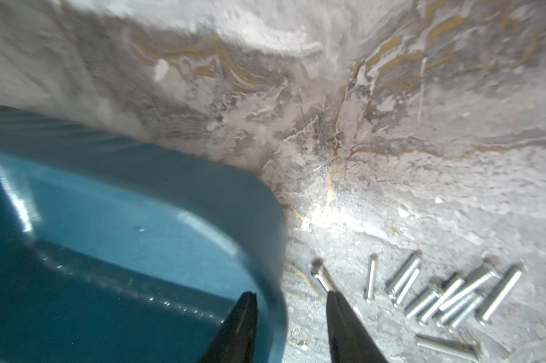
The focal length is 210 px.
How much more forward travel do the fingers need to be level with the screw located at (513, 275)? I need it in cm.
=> 3.0 cm or so.
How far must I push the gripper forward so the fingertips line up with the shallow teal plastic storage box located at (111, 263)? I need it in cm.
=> Around 7.2 cm forward.
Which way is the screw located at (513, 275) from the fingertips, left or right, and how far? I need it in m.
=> 0.131 m to the right.
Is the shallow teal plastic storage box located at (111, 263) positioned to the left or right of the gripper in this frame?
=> For the shallow teal plastic storage box located at (111, 263), it's left.
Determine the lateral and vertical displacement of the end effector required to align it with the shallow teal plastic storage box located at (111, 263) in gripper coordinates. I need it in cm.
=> To line the gripper up with the shallow teal plastic storage box located at (111, 263) in its own frame, it should move 15.9 cm to the left and 5.5 cm down.
